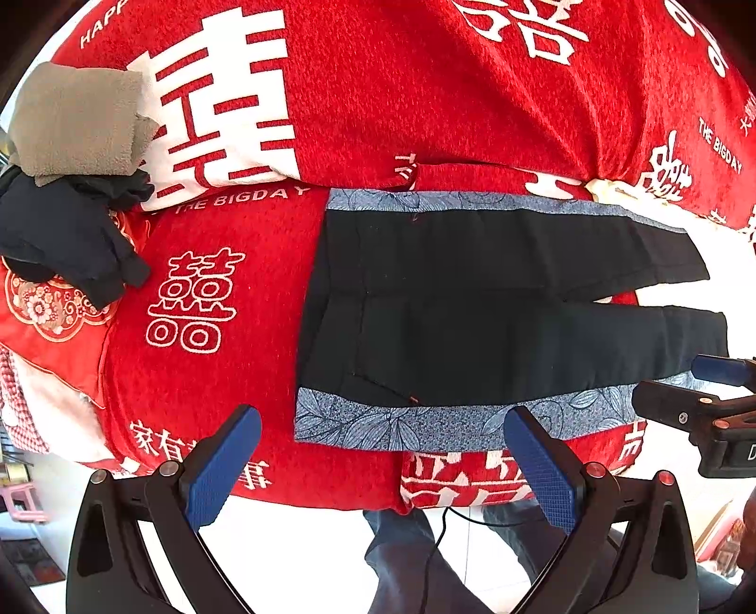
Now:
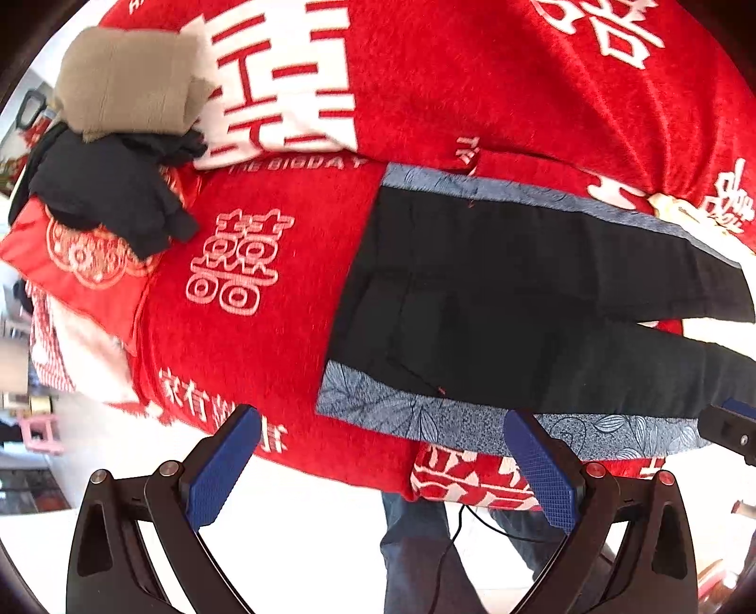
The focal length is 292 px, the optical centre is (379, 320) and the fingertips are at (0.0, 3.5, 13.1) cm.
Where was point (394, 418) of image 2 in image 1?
[373, 433]
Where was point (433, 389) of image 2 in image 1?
[406, 399]
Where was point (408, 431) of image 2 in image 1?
[389, 444]
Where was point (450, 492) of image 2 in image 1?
[442, 497]
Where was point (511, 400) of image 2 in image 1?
[482, 395]
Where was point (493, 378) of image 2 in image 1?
[462, 378]
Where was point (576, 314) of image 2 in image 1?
[532, 304]
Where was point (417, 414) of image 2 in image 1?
[395, 426]
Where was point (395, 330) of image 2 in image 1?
[359, 348]
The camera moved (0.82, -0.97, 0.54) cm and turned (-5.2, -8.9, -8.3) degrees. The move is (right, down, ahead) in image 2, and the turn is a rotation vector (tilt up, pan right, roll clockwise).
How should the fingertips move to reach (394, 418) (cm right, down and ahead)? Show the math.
Match in image 1: (373, 433)
Lens distortion: too large to triangulate
Depth by eye: about 29.2 cm
Right of the camera: about 1.6 cm
Down from the camera: about 10.1 cm
From the fingertips = (right, down, depth) - fingertips = (1.6, 10.1, 29.2) - (0.0, 3.5, 13.1) = (1.6, 6.6, 16.1) cm
Between the fingers? no
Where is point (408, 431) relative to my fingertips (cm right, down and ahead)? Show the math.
Match in image 1: (389, 444)
Lens distortion: too large to triangulate
Depth by eye: about 28.6 cm
Right of the camera: about 3.0 cm
Down from the camera: about 11.5 cm
From the fingertips = (right, down, depth) - fingertips = (3.0, 11.5, 28.6) - (0.0, 3.5, 13.1) = (3.0, 8.0, 15.5) cm
Between the fingers? no
